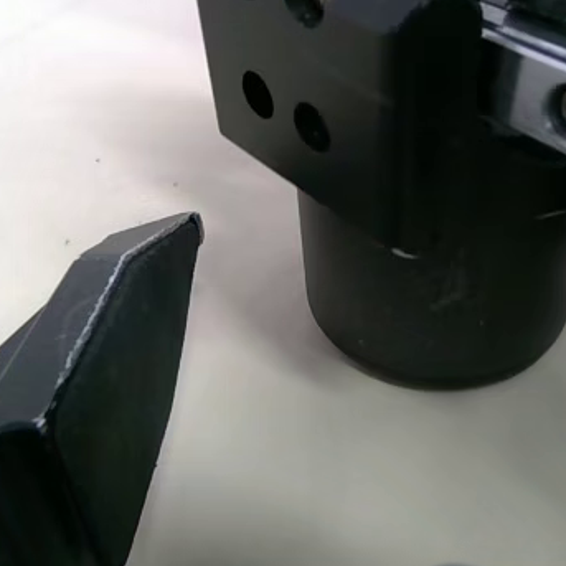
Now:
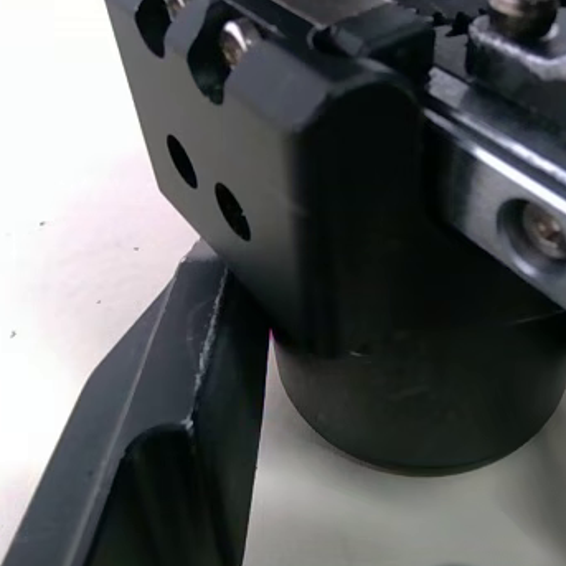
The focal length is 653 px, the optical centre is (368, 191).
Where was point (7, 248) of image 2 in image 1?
[61, 177]
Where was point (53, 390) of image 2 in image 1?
hidden
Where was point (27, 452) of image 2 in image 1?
hidden
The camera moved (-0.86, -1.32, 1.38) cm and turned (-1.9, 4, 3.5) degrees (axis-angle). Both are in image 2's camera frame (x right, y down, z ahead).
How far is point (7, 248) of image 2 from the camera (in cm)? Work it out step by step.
In image 1: (61, 177)
Lens distortion: small
With the camera's turn undone = (61, 177) rotated by (1.9, -4, -3.5) degrees = (2, 175)
Disparity in y = 175 - 248 = -73 px
Pixels from centre = 175 - 191 = -16 px
Depth = (focal length * move down - pixels from centre * move ahead) / disparity = (653 * (-1.32) - (-16) * 1.38) / (-73) = (-861.96 - (-22.08)) / (-73) = -839.88 / (-73) = 11.5 cm
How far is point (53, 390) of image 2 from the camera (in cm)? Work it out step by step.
In image 1: hidden, so can't triangulate
Depth ~ 9.4 cm
